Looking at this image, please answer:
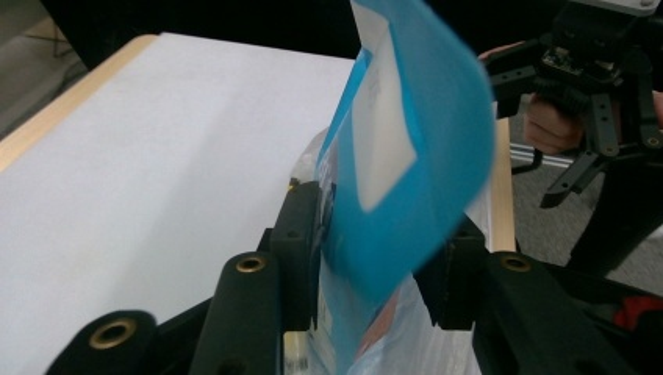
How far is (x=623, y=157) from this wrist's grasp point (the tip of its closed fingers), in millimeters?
195

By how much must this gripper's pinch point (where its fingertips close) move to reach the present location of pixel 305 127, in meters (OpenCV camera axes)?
(-0.041, -0.080, 0.296)

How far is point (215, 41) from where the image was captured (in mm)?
523

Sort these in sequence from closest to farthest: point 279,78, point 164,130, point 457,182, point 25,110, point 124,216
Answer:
point 457,182
point 124,216
point 164,130
point 279,78
point 25,110

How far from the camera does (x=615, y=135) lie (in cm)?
20.9

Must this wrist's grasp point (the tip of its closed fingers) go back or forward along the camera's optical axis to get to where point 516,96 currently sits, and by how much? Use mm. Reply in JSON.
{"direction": "forward", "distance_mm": 140}

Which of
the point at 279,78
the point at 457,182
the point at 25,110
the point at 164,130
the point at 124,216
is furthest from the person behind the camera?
the point at 25,110

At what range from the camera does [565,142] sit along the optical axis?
0.259 meters

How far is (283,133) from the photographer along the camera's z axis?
40.1 cm

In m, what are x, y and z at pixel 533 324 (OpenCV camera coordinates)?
(0.032, 0.021, 0.052)

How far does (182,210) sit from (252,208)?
6.9cm

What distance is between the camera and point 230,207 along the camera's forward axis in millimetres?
335

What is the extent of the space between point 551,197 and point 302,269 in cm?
19.5

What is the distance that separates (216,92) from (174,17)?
30.01 inches

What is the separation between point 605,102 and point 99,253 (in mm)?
411

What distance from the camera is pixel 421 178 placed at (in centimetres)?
7.5

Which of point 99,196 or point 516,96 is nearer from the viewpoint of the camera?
point 516,96

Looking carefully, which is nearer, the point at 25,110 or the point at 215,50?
the point at 215,50

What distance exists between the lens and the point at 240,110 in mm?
425

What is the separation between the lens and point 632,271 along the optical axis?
3.400ft

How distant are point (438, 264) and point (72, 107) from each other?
53.2 cm

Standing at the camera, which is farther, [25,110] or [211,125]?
[25,110]

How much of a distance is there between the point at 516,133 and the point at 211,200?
4.968 ft

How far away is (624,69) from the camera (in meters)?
0.220

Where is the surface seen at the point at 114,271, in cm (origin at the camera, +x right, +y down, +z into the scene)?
(-18.8, 7.2, 29.2)

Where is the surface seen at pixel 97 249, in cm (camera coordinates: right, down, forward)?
(-21.1, 5.5, 30.4)

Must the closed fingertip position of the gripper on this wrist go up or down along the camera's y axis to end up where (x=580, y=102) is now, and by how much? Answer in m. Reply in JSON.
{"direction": "up", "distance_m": 0.065}
